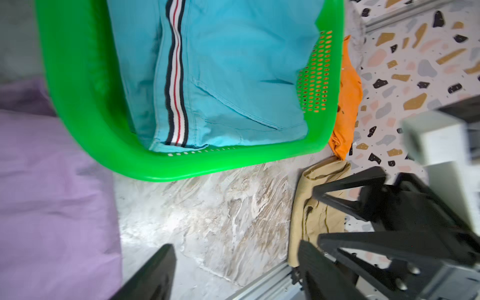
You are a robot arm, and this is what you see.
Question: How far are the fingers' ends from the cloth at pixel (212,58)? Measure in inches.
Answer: 7.6 inches

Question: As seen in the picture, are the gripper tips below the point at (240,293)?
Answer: no

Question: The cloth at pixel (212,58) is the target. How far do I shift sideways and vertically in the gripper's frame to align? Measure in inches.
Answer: 1.2 inches left / 3.6 inches up

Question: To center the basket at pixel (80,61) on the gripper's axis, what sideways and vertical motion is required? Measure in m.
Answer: 0.092 metres left / 0.088 metres up

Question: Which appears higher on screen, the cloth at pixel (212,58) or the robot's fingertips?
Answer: the cloth at pixel (212,58)

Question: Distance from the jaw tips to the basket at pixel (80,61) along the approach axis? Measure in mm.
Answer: 49 millimetres

